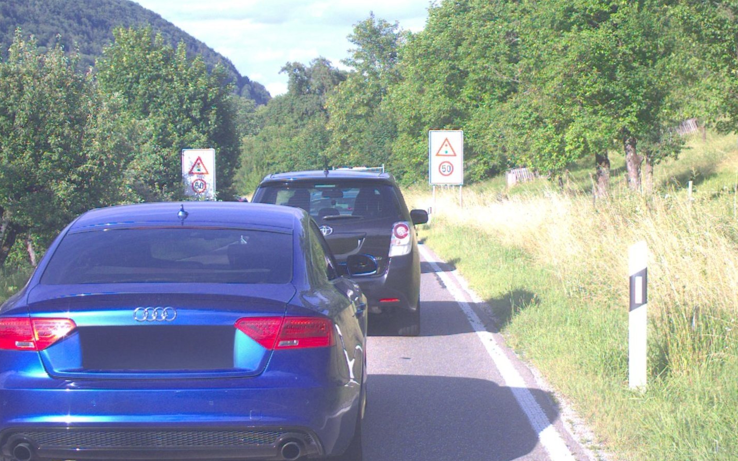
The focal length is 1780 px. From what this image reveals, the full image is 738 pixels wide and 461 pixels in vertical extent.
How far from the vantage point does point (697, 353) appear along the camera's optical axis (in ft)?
41.7

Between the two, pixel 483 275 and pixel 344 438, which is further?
pixel 483 275

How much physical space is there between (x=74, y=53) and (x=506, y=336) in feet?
101

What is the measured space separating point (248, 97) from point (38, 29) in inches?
1248

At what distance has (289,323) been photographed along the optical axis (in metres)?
7.86

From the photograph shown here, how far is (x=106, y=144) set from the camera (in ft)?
145

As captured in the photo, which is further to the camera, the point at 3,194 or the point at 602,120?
the point at 3,194

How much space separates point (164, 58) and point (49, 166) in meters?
31.4

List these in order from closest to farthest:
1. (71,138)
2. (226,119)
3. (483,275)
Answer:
(483,275) → (71,138) → (226,119)

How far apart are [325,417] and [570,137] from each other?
3639 centimetres

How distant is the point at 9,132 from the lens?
144ft

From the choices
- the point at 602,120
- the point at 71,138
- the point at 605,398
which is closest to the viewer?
the point at 605,398

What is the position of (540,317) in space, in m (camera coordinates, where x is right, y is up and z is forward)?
(1.67, -0.84, 17.27)

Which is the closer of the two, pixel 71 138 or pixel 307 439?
pixel 307 439

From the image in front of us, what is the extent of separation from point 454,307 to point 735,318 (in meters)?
7.87

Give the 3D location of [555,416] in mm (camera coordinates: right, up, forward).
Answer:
(1204, -1192, 11505)

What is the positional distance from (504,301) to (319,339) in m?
13.9

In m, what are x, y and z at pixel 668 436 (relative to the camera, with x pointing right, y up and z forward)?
(1.64, -1.12, 9.73)

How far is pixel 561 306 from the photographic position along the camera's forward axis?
1861 cm

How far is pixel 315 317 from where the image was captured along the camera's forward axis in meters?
7.97

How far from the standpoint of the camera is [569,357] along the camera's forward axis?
1416 cm

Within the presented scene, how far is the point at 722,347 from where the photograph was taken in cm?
1281

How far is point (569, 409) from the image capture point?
11866mm
